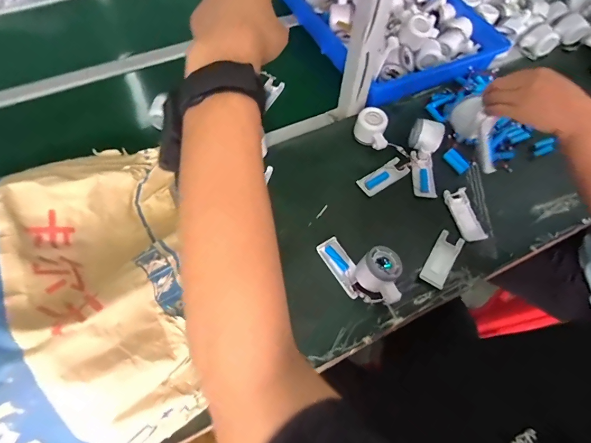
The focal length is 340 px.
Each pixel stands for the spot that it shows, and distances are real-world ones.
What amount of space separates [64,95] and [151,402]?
76.1 cm

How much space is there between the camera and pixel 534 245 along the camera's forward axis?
61.1cm

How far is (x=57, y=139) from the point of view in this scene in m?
0.838

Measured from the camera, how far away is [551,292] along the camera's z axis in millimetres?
825

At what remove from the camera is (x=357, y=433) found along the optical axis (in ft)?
0.568

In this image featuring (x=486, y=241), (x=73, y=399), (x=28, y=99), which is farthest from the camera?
(x=28, y=99)

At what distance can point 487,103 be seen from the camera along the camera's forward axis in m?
0.521

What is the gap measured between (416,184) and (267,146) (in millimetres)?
301

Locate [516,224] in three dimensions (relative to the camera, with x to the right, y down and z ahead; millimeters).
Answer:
(418, 7, 635)

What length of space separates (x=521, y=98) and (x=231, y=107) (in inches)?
17.82

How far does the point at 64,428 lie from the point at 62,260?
0.172 m

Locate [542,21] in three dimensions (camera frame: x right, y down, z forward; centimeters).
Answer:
(61.6, -49.9, 83.6)

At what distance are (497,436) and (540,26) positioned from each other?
93.7 cm

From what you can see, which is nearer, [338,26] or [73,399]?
[73,399]

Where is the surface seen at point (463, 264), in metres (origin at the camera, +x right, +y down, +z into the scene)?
(0.289, 0.074, 0.578)

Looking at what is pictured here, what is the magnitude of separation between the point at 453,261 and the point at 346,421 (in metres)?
0.472

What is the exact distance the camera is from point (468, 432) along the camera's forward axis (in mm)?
596

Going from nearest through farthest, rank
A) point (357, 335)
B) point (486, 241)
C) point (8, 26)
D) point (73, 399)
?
point (73, 399), point (357, 335), point (486, 241), point (8, 26)

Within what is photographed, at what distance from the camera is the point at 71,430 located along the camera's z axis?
1.014 feet

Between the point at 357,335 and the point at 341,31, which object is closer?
the point at 357,335

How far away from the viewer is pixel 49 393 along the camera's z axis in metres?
0.300

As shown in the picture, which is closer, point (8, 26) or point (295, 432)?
point (295, 432)

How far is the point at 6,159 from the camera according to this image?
0.793 m
